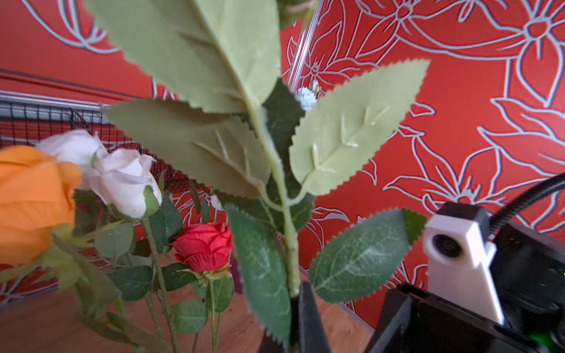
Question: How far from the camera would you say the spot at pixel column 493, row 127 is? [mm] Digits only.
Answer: 499

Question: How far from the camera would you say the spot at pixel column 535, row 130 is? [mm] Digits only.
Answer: 458

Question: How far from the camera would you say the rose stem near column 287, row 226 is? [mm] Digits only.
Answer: 77

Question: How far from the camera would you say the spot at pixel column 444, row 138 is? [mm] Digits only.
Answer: 561

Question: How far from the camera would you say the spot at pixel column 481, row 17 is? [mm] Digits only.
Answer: 490

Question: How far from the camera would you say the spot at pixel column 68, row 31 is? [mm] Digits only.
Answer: 366

